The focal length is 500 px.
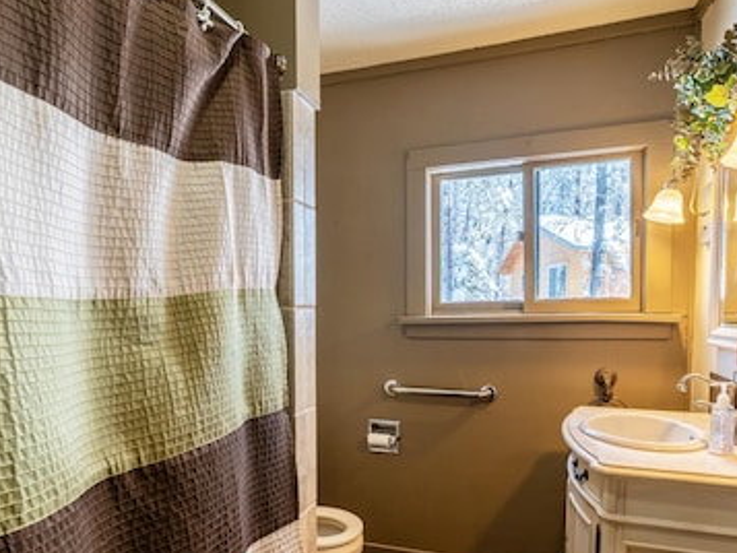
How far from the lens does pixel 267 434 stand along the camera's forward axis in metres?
1.16

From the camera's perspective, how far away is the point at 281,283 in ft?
4.34

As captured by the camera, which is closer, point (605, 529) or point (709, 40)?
point (605, 529)

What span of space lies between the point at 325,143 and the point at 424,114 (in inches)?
19.5

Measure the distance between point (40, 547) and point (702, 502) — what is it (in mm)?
1353

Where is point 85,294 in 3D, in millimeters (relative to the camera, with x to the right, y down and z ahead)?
(-433, 29, 758)

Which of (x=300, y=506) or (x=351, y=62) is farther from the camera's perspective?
(x=351, y=62)

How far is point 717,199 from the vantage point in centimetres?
172

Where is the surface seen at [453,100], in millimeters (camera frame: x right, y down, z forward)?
(377, -776, 2313)

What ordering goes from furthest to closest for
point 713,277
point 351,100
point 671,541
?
point 351,100, point 713,277, point 671,541

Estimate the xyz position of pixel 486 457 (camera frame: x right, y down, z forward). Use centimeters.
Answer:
(52, 80, 216)

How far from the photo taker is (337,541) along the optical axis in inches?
68.5

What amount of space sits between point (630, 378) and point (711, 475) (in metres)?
0.88

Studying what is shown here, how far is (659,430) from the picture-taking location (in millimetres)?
1676

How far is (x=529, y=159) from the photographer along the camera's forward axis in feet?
7.26

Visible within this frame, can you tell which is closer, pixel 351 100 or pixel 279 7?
pixel 279 7

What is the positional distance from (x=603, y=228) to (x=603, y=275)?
20 cm

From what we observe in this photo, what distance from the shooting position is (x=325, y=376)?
2.43m

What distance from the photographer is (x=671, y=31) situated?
205 centimetres

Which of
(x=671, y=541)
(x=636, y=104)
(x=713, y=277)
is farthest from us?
(x=636, y=104)

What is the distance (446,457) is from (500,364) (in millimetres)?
488

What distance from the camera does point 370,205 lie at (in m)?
2.42

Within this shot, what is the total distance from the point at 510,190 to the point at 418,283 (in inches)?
22.9
